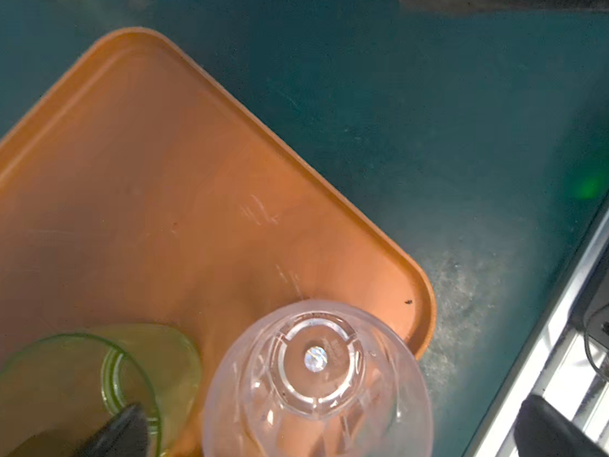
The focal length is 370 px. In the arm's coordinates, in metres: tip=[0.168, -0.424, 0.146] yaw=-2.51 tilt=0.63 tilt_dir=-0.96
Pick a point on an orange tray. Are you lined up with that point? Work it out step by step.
Orange tray: pixel (142, 207)
Spot straight below the gripper: (322, 334)
Offset right in the image ≈ -0.112 m
Offset up in the image ≈ 0.072 m
Image right, in the arm's axes = (cos(yaw), sin(yaw)) = (cos(-2.51), sin(-2.51)) = (-0.807, -0.590)
Image up, in the arm's axes = (-sin(yaw), cos(yaw)) = (0.590, -0.807)
Move = offset right · image right + offset up · image up = -0.112 · (-0.807, -0.590) + 0.072 · (0.590, -0.807) = (0.133, 0.008) m
Goal = tip + move = (0.168, -0.424) + (0.133, 0.008) = (0.301, -0.416) m
Length of the move = √(0.133² + 0.008²) = 0.133 m
Lined up (within 0.02 m)? 0.133 ≥ 0.02, so no
